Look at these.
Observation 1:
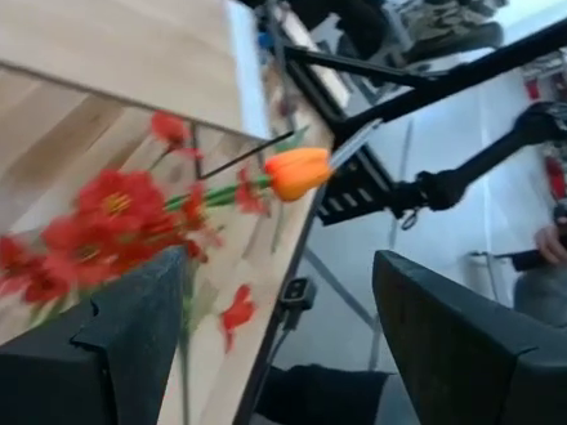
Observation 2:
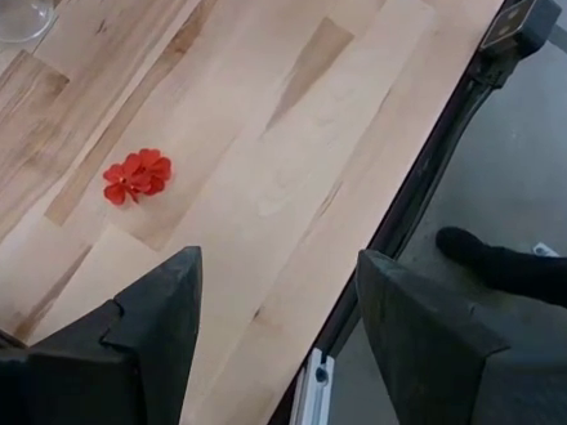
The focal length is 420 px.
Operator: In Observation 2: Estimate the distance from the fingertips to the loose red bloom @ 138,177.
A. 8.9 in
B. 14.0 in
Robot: A
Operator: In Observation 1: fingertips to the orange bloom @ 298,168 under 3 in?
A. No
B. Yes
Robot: A
